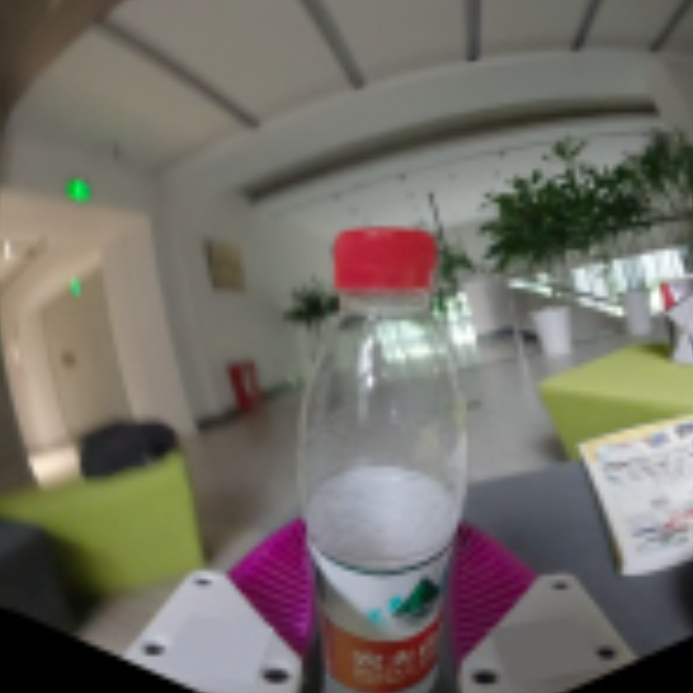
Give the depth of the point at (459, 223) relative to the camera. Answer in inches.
352.6
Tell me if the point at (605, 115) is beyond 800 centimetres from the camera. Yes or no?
No.
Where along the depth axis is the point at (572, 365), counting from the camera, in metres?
2.790
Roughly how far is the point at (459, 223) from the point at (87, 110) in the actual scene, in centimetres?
807.7
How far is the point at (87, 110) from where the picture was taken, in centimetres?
257.4
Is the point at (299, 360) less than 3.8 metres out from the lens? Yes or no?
No.
